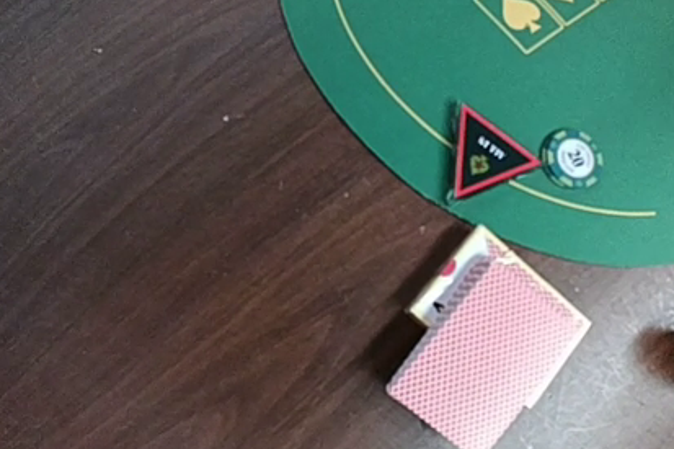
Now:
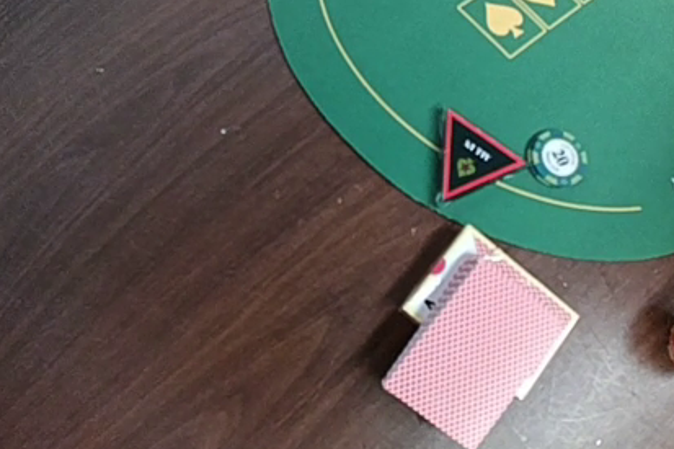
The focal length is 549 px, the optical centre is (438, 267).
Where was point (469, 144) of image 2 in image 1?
[483, 141]
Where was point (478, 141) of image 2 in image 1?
[493, 138]
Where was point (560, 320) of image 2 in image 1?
[572, 327]
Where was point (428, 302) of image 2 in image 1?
[437, 305]
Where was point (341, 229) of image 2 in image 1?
[347, 225]
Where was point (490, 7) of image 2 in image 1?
[507, 0]
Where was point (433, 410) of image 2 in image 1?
[439, 418]
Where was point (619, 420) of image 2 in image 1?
[626, 430]
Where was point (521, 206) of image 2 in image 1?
[534, 207]
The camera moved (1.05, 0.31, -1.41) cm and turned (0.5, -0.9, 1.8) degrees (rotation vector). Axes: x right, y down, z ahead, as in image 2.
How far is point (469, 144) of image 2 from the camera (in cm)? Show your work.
In image 1: (483, 141)
Lens distortion: small
Without the rotation = (483, 141) rotated by (-0.5, 0.9, -1.8) degrees = (488, 144)
Shift in x = 488 - 469 = 19 px
Pixels from centre = 488 - 438 = 50 px
Depth = (focal length * move right - pixels from centre * move ahead) / shift = (549 * 1.05 - 50 * (-1.41)) / 19 = (576.45 - (-70.5)) / 19 = 646.95 / 19 = 34.1 cm
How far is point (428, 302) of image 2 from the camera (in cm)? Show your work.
In image 1: (437, 305)
Lens distortion: small
Without the rotation = (437, 305) rotated by (-0.5, 0.9, -1.8) degrees = (447, 310)
Shift in x = 447 - 428 = 19 px
Pixels from centre = 447 - 438 = 9 px
Depth = (focal length * move right - pixels from centre * move ahead) / shift = (549 * 1.05 - 9 * (-1.41)) / 19 = (576.45 - (-12.69)) / 19 = 589.14 / 19 = 31.0 cm
